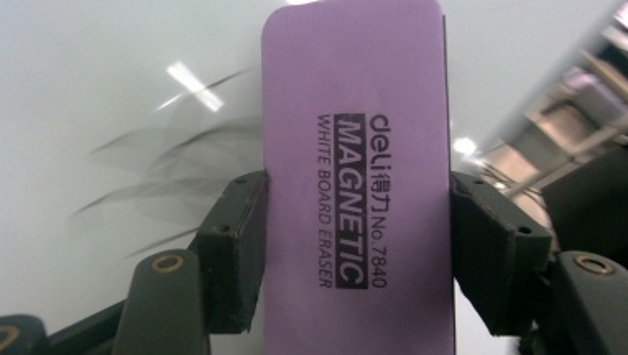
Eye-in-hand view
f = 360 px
Are the camera and the purple eraser located at (x=357, y=188) more than 4 cm apart? Format: JSON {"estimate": true}
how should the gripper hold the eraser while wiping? grip the sides firmly, felt face against the board
distance camera the spot at (x=510, y=295)
Measure in centimetres. Format: JSON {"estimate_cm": 6.8}
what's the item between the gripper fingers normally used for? wiping marker off a whiteboard
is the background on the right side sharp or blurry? blurry
